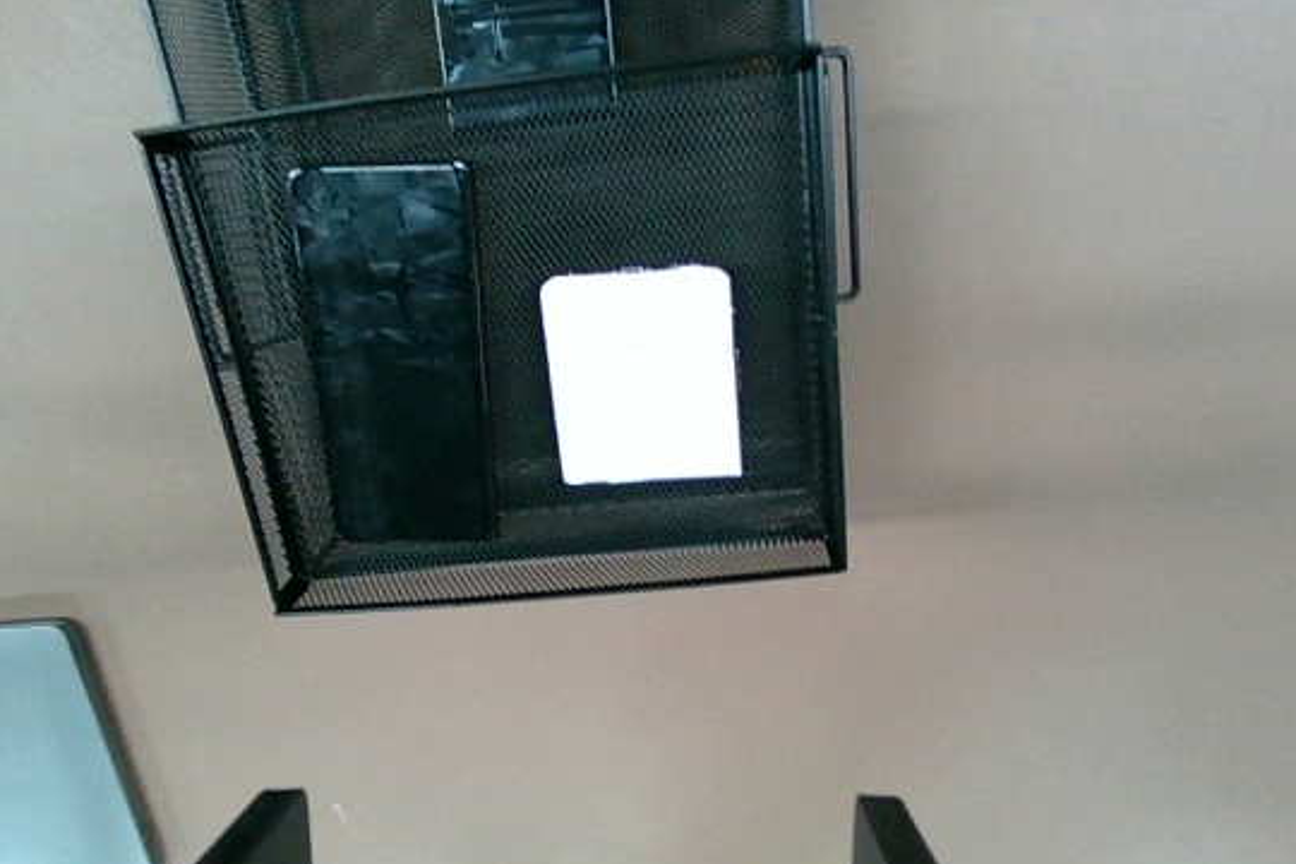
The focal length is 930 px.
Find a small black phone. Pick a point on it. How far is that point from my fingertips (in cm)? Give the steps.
Where the fingertips would meet: at (590, 819), depth ≈ 16.4 cm
Small black phone: at (387, 231), depth ≈ 36.2 cm
Ahead = object depth − fingertip depth = 36.2 − 16.4 = 19.8 cm
Right of the fingertips ≈ -9.2 cm
Down from the fingertips ≈ -15.7 cm
Straight-line distance = √(ahead² + right² + down²) = √(19.8² + (-9.2)² + (-15.7)²) = 26.9 cm
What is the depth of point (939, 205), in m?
0.473
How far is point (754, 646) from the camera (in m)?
0.570
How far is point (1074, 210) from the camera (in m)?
0.470
